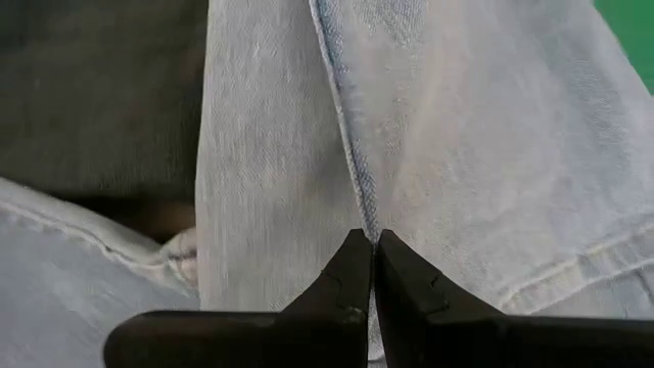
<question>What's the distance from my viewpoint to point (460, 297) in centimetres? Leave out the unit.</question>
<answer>6</answer>
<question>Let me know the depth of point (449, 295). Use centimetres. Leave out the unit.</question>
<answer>6</answer>
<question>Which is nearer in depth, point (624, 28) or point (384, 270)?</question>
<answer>point (384, 270)</answer>
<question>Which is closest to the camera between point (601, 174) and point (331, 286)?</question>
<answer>point (331, 286)</answer>
